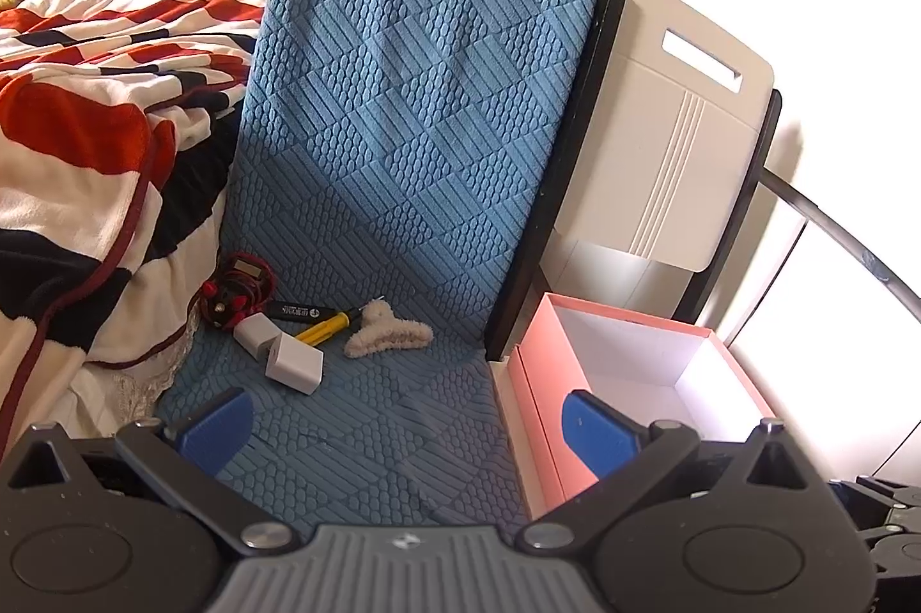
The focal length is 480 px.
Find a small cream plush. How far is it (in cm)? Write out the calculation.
Position in the image: (383, 332)
Edge pixels: (382, 299), (389, 348)
Size in pixels = √((389 − 382)² + (348 − 299)²) = 49 px
True size ≈ 6.0 cm
Distance = focal length × true size / size in pixels = 480 × 6.0 / 49 = 58.8 cm
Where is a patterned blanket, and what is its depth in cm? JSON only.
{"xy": [59, 196], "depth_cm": 31.5}
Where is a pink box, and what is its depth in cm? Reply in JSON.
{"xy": [649, 366], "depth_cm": 63.4}
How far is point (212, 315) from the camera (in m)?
0.495
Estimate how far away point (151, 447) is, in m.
0.080
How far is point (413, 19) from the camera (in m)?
0.454
